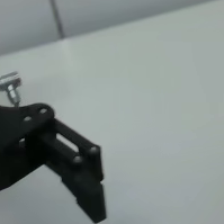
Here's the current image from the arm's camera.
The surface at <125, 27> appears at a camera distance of 793 mm.
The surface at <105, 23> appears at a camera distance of 825 mm.
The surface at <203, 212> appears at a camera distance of 470 mm.
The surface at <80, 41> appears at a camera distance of 783 mm.
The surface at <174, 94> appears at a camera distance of 626 mm.
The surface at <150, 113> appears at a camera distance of 604 mm.
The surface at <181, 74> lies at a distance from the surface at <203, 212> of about 214 mm.
